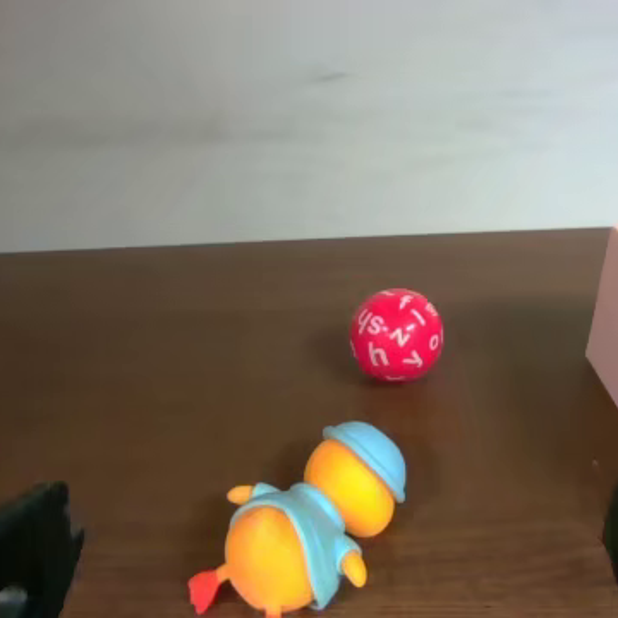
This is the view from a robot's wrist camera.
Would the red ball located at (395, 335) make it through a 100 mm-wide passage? Yes.
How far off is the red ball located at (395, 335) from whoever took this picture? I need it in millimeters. 370
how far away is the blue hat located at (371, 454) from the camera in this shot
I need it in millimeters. 280
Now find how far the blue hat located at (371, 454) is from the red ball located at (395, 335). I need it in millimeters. 107
